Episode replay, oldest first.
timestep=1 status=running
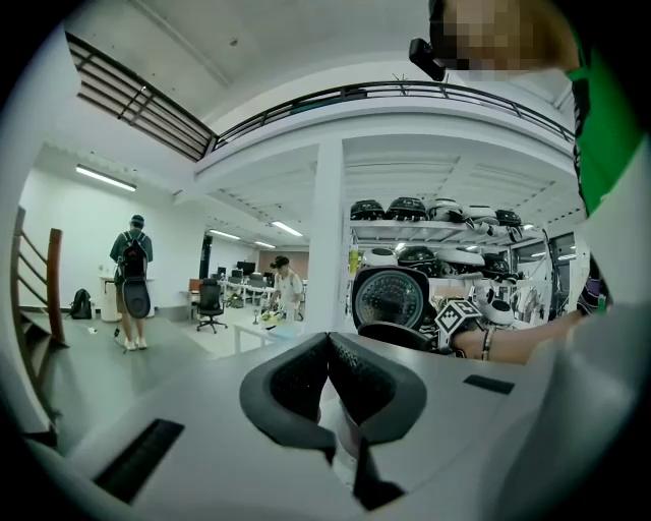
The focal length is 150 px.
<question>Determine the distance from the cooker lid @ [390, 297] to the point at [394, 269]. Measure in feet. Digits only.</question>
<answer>0.3</answer>
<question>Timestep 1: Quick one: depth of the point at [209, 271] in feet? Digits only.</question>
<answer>15.2</answer>
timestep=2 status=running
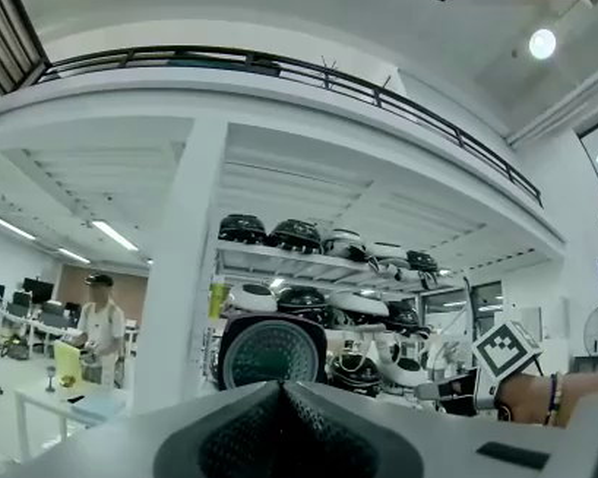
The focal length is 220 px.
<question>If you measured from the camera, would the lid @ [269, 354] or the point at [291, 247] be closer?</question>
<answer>lid @ [269, 354]</answer>
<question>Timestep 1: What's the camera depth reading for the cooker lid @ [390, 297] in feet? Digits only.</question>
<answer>1.6</answer>
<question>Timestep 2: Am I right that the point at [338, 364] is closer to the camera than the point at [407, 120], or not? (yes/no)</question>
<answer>yes</answer>
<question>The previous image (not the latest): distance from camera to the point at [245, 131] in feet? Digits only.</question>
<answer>6.7</answer>
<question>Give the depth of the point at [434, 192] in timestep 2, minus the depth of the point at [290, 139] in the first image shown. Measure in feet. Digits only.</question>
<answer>1.7</answer>
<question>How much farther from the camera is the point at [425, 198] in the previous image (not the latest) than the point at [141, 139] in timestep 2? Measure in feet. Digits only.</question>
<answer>3.5</answer>
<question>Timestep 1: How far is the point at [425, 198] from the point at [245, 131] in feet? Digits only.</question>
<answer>11.4</answer>
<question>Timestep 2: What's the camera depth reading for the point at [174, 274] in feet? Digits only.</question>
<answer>3.0</answer>
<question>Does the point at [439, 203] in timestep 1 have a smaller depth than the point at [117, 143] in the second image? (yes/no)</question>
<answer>yes</answer>
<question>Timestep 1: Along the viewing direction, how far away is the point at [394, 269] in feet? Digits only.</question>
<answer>1.6</answer>
